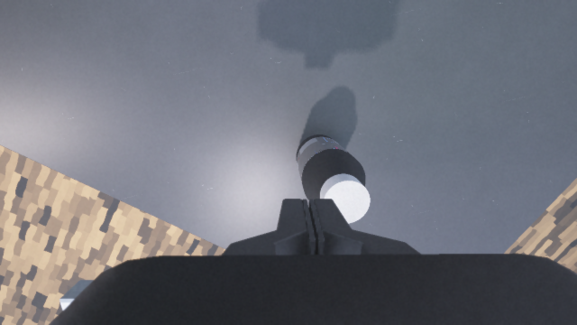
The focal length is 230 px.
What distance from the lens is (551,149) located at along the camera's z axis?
10.49 inches

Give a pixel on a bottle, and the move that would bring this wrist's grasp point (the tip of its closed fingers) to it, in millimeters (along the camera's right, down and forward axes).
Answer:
[333, 175], offset (22, -15, 60)

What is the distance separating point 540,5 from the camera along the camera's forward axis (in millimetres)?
225

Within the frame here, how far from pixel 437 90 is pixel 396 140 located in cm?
6.4

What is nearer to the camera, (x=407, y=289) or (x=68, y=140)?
(x=407, y=289)

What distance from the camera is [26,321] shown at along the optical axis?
3.782ft

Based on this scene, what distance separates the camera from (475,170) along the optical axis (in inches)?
10.64

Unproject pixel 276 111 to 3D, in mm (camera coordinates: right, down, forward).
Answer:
(-13, -53, 243)

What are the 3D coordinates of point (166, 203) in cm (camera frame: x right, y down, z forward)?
(-14.0, 4.7, 26.8)

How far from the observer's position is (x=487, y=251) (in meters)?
0.303

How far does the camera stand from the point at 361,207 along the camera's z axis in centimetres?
15.1

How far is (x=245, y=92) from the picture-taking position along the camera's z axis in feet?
0.777

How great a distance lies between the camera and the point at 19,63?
0.222 metres

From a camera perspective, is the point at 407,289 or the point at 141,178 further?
the point at 141,178

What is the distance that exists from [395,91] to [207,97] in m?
0.192

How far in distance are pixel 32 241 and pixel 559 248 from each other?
8.052 feet

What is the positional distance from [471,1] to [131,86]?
338 mm

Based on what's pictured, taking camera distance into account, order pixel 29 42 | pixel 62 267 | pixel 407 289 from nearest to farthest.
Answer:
1. pixel 407 289
2. pixel 29 42
3. pixel 62 267
